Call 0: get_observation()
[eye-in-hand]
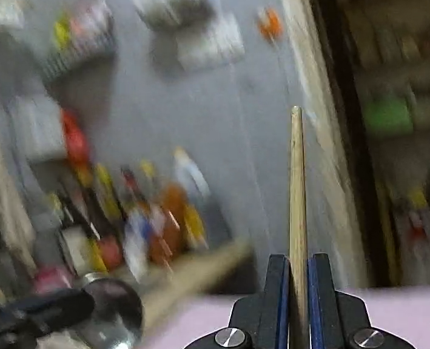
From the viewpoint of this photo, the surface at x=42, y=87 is 41.5 inches away.
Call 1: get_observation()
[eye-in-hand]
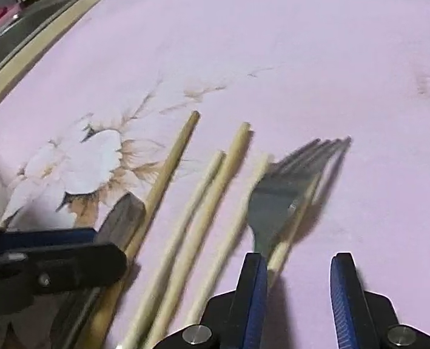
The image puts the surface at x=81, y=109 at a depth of 10.9 inches.
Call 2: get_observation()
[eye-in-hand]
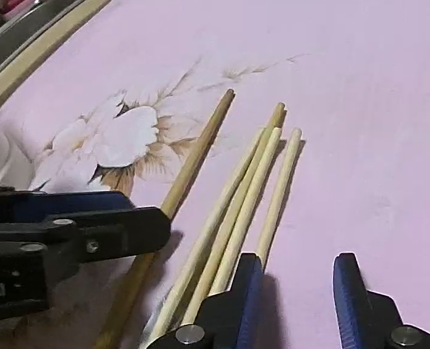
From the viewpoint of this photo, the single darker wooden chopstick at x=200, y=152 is 7.7 inches away.
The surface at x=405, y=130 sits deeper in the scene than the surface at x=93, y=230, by 1.0 inches.
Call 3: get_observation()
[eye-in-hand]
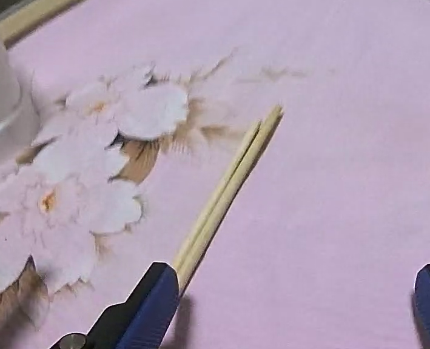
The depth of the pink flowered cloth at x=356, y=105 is 7.8 inches.
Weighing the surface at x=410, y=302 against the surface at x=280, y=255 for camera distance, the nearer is the surface at x=410, y=302.
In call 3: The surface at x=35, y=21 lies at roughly 14.7 inches from the camera.
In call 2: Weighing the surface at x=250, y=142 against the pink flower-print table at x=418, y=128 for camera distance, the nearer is the pink flower-print table at x=418, y=128.
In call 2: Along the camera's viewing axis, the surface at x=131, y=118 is 9.4 inches out.
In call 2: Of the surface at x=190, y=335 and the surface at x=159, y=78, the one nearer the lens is the surface at x=190, y=335.
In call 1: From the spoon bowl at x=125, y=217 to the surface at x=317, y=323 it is 4.0 inches.
